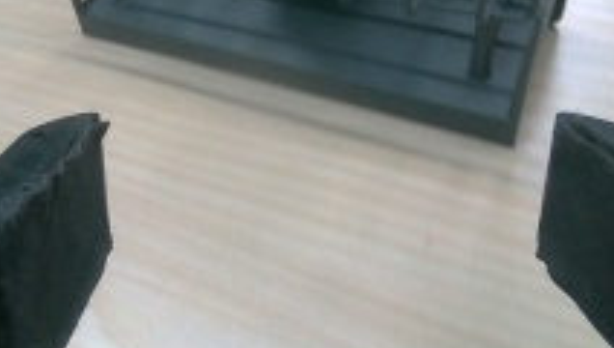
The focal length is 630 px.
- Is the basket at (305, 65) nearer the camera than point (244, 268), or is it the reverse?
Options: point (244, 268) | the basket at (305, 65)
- point (244, 268)
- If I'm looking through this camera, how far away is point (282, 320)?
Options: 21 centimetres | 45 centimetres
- 21 centimetres
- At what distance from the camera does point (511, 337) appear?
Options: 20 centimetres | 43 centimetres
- 20 centimetres
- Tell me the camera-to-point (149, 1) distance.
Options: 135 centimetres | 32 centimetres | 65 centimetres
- 32 centimetres
